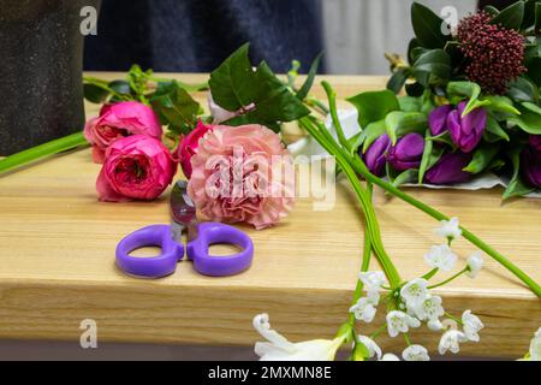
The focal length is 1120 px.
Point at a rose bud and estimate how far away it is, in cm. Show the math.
Pixel: (119, 125)
Edge pixels: (85, 137), (154, 113)
Apparent span = √((154 - 85)² + (137 - 113)²) = 73 px
Actual span ≈ 6.2 cm
Distance = focal length × actual span / apparent span = 1120 × 6.2 / 73 = 95.1 cm
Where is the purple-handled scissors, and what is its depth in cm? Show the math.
Pixel: (177, 248)
Edge pixels: (117, 246), (251, 242)
Apparent span = √((251 - 117)² + (246 - 242)²) = 134 px
Actual span ≈ 9.8 cm
Distance = focal length × actual span / apparent span = 1120 × 9.8 / 134 = 81.9 cm
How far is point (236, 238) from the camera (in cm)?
83.1
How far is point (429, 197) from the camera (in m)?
0.93
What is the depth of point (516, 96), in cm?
90.8
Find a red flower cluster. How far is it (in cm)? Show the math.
Pixel: (491, 52)
Edge pixels: (471, 15), (506, 89)
Apparent span = √((506 - 471)² + (89 - 15)²) = 82 px
Actual span ≈ 6.6 cm
Distance = focal length × actual span / apparent span = 1120 × 6.6 / 82 = 90.1 cm
